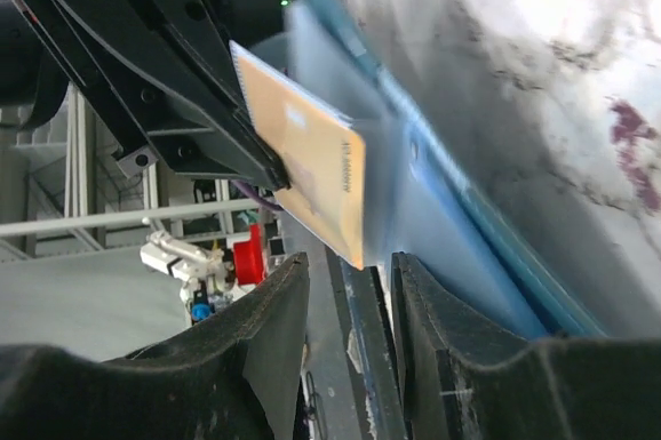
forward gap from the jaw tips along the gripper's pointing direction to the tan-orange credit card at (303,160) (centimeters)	3.1
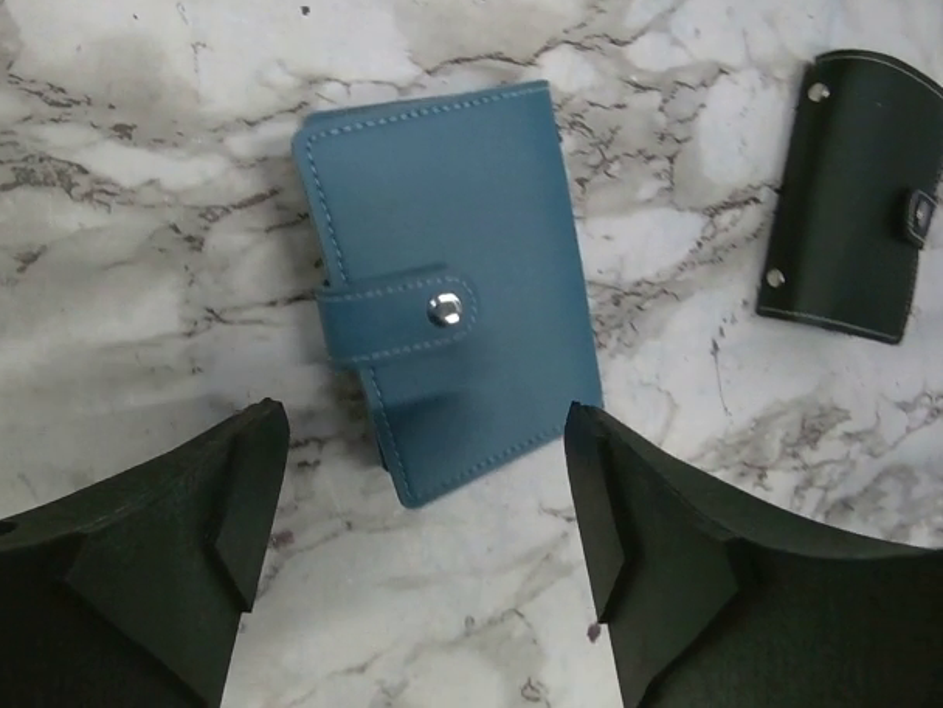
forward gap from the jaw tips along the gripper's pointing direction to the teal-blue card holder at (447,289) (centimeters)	3.3
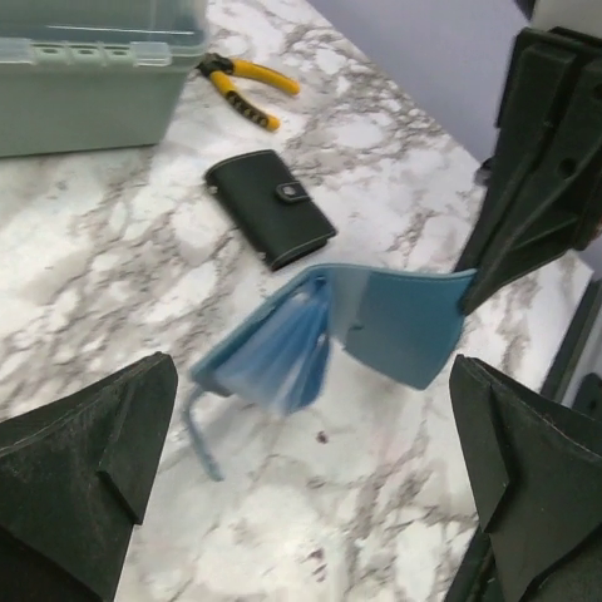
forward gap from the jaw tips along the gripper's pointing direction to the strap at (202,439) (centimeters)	6.2
